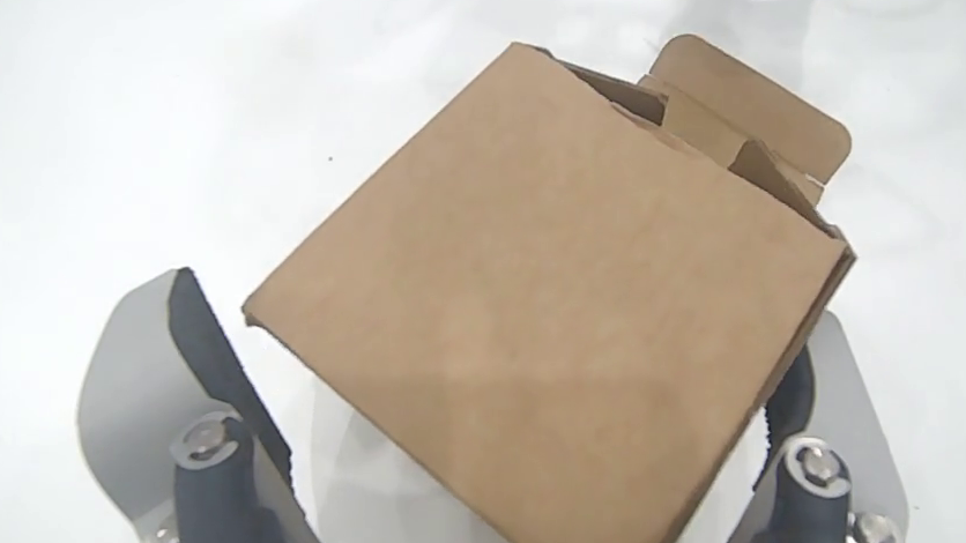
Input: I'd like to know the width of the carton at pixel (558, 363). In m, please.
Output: 0.082 m
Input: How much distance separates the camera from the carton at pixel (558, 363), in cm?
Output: 9.3 cm
